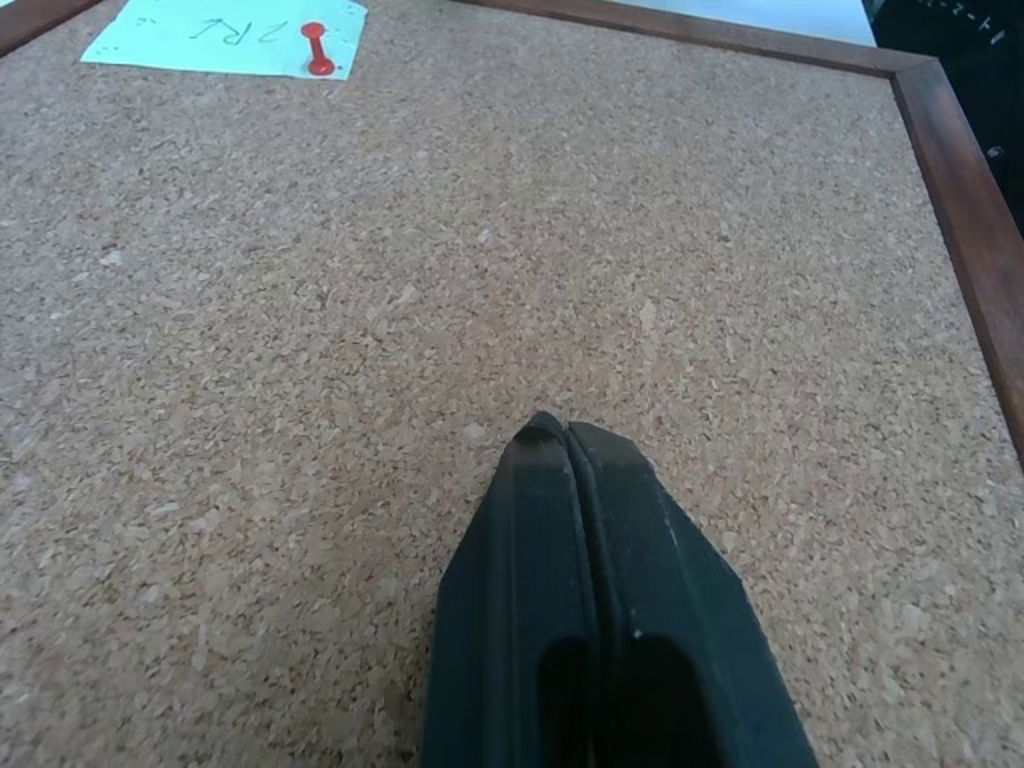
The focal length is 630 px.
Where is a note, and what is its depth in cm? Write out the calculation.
Location: (224, 28)
Endpoints: (104, 28), (358, 41)
Apparent span = √((358 − 104)² + (41 − 28)²) = 254 px
Physical span ≈ 7.6 cm
Distance = focal length × physical span / apparent span = 630 × 7.6 / 254 = 18.9 cm
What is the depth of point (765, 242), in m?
0.148
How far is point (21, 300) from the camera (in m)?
0.119
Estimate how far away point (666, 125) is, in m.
0.178
